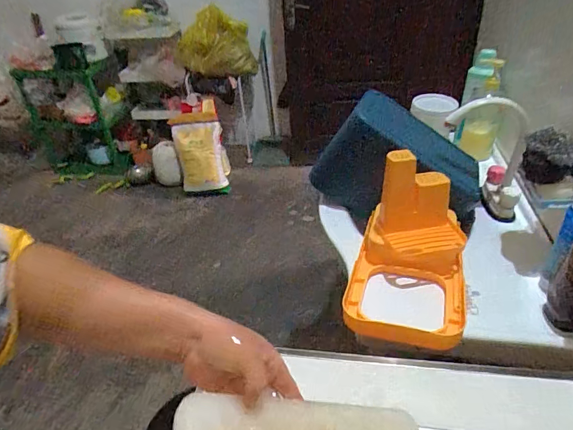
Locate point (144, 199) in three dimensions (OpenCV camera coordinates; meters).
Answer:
(-0.840, -0.091, 2.419)

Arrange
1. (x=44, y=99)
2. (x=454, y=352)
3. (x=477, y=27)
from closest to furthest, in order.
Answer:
(x=454, y=352)
(x=477, y=27)
(x=44, y=99)

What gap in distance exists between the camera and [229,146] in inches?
107.84

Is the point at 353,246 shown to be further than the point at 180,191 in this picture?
No

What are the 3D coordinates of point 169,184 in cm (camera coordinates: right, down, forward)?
(-71.6, -18.4, 249.0)

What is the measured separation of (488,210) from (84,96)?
7.370 feet

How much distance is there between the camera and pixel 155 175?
2.52 meters

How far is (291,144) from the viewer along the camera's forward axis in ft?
8.53

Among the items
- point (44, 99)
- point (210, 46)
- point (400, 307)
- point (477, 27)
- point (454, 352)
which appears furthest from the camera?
point (44, 99)

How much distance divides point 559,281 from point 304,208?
1685 mm

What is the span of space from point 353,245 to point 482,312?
40.4 cm

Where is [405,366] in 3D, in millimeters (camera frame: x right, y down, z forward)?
(174, 221, 578)

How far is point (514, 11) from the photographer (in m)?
0.87

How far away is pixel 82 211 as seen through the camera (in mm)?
2509

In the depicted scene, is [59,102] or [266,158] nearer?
[59,102]

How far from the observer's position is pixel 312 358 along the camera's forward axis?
0.60 m

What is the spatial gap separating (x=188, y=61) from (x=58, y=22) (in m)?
0.74

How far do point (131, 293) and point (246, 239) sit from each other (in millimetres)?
1882

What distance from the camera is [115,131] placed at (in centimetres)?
270.2

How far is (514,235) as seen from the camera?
814 millimetres

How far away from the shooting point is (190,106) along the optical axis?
234.0cm

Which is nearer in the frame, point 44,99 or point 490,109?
point 490,109

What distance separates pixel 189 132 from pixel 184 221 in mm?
514
